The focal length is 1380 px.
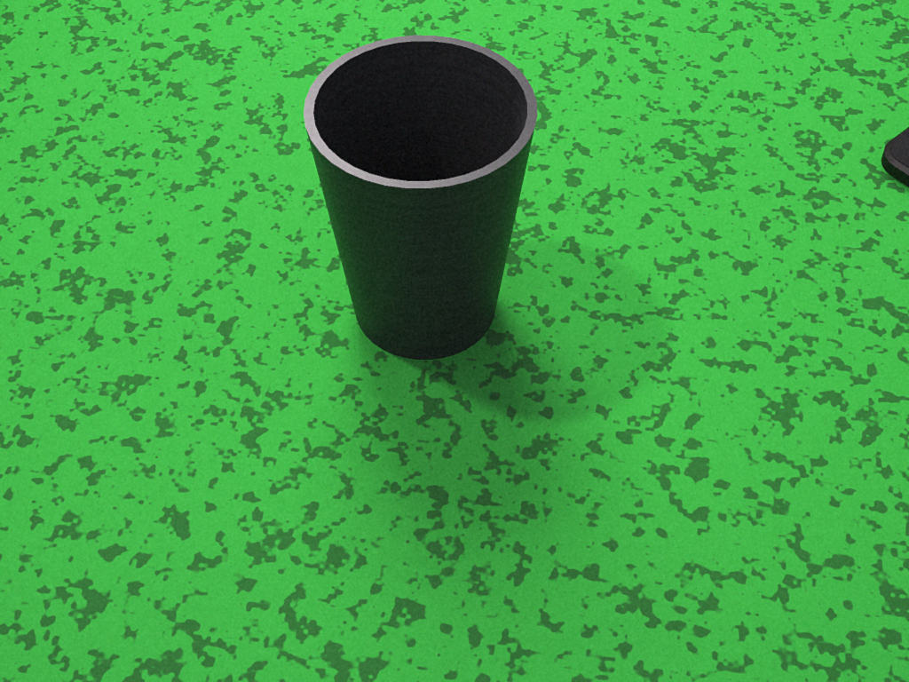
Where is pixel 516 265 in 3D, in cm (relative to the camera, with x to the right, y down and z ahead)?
(2.2, -2.7, 49.9)

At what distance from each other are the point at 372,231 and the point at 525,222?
4.33 inches

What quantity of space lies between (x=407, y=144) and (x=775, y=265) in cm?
14.2

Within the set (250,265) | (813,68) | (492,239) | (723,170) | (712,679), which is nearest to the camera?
(712,679)

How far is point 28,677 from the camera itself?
1.294 feet

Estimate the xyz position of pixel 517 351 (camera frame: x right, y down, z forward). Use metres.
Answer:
(0.022, 0.004, 0.473)

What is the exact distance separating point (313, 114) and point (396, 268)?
5.4 cm

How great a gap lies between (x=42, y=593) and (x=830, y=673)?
0.765 feet

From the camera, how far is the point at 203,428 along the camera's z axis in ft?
1.48

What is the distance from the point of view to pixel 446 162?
469mm

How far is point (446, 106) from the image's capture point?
0.45 metres

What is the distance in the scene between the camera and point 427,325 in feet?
1.49

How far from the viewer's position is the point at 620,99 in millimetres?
559

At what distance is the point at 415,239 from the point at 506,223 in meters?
0.03

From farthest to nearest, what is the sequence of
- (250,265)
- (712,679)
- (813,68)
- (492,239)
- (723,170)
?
1. (813,68)
2. (723,170)
3. (250,265)
4. (492,239)
5. (712,679)

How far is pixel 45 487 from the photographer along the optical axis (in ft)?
1.43

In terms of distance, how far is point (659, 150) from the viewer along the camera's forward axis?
1.769 feet

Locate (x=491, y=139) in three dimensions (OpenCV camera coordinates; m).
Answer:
(0.012, -0.066, 0.451)

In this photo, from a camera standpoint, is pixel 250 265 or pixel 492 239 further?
pixel 250 265

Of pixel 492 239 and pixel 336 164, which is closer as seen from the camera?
pixel 336 164

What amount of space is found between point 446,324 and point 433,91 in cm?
7.7

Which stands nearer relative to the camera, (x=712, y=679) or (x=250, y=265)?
(x=712, y=679)

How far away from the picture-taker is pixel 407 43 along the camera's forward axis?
43.9cm
